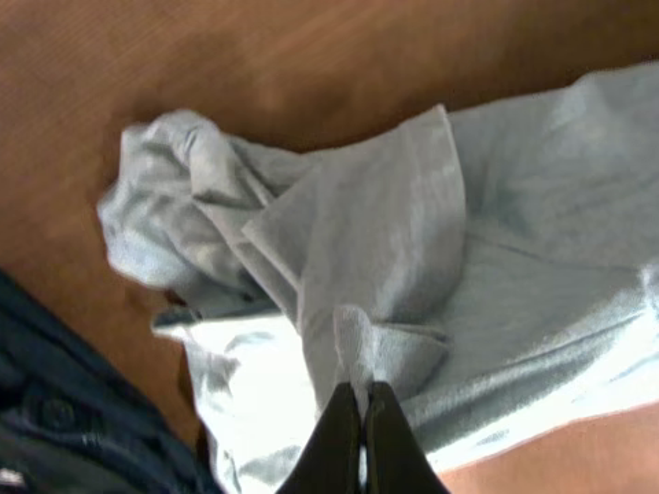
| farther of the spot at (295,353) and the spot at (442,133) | the spot at (295,353) |
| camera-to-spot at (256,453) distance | 0.303 metres |
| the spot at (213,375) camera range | 0.278 metres |
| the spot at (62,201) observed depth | 0.268 metres |
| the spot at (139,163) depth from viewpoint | 0.245 metres |
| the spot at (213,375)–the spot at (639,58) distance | 0.291 metres |
